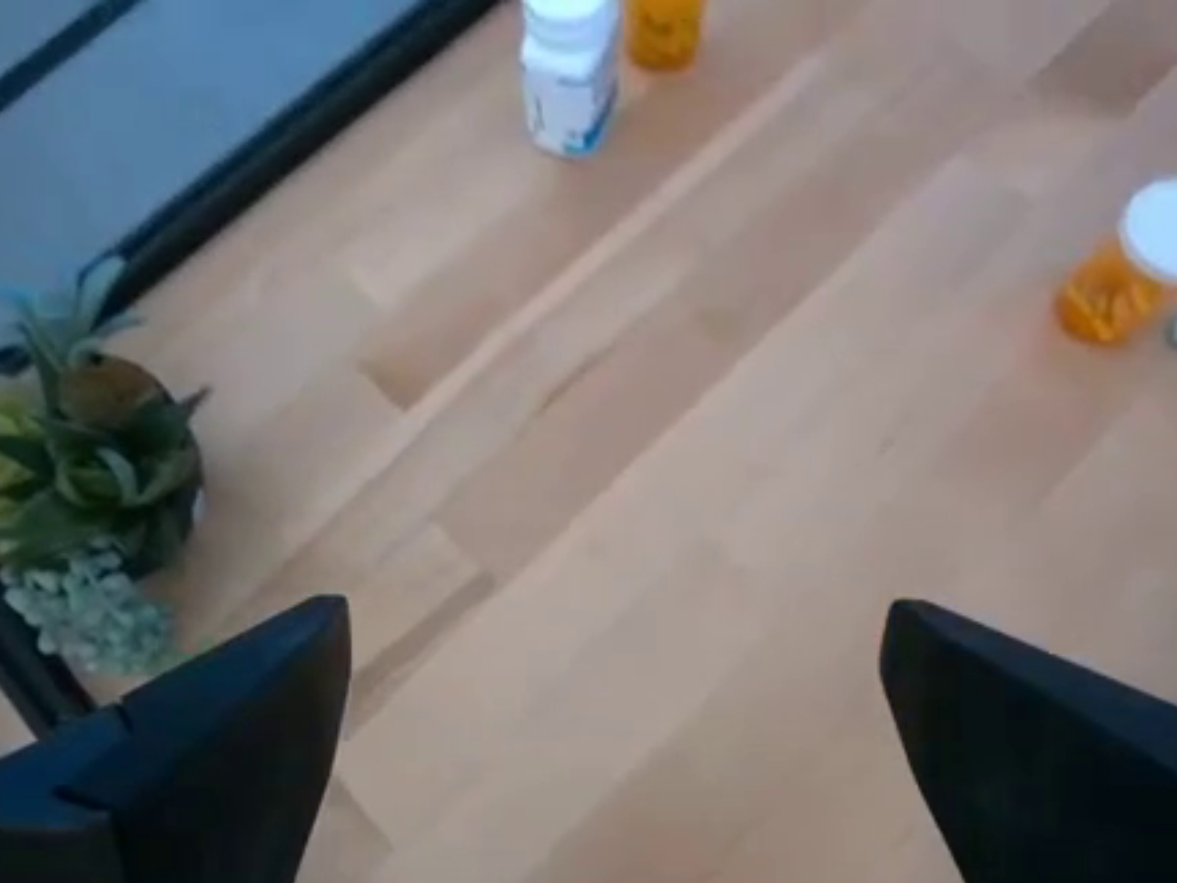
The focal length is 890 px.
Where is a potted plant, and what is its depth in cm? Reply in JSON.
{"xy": [50, 475], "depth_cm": 32.2}
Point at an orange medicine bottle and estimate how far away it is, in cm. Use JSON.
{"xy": [1175, 246], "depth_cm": 34.6}
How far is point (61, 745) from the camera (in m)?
0.069
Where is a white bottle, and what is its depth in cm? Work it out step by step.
Pixel: (589, 55)
Endpoints: (524, 79), (617, 79)
Size in pixels = 617 - 524 = 93 px
Actual size ≈ 4.5 cm
Distance from the camera = focal length · actual size / size in pixels = 890 · 4.5 / 93 = 43.1 cm
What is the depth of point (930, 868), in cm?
34.7
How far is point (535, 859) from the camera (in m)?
0.360
